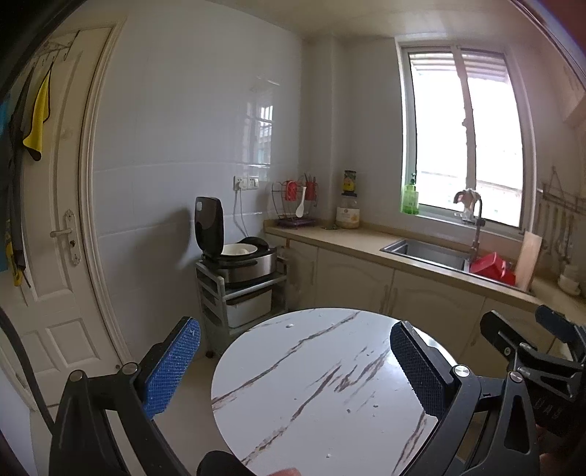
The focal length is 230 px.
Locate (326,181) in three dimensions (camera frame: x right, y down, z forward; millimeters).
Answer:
(261, -567, 1804)

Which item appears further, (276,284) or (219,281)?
(276,284)

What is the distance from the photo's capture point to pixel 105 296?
1.041 metres

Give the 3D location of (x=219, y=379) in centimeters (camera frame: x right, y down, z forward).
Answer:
(-15.2, 26.0, 43.3)

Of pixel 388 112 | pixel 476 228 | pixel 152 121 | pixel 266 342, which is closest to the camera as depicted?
pixel 266 342

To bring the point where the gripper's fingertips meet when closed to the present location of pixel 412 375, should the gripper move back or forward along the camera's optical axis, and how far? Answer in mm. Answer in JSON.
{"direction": "back", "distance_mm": 36}

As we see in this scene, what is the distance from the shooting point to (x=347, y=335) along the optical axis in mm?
602

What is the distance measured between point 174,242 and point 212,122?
799mm

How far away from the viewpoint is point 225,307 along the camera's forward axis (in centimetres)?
132.1

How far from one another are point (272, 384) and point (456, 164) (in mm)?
1738

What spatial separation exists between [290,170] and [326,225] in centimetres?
53.1

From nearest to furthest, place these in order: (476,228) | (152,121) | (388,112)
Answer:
(152,121), (476,228), (388,112)

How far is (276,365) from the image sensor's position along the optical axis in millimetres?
488

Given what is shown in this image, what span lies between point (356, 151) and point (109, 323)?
212.2 centimetres

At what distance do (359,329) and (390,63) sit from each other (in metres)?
1.935

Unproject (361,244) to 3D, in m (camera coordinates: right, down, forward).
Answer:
(0.400, -0.054, 1.355)

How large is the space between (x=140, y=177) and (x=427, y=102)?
201.4cm

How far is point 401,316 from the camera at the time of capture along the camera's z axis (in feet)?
3.708

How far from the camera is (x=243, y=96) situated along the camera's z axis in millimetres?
1386

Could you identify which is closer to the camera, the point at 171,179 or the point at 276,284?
the point at 171,179

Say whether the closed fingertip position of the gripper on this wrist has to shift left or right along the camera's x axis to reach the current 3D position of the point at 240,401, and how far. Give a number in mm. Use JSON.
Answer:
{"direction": "left", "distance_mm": 99}

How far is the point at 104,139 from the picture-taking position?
86.9 cm

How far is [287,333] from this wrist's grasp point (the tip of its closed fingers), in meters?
0.507

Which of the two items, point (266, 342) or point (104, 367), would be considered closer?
point (266, 342)

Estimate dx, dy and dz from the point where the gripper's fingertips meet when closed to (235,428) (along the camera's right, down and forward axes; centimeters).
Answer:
(-9.9, 26.9, 19.5)

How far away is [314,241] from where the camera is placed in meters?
1.458

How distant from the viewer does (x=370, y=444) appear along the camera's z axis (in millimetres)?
293
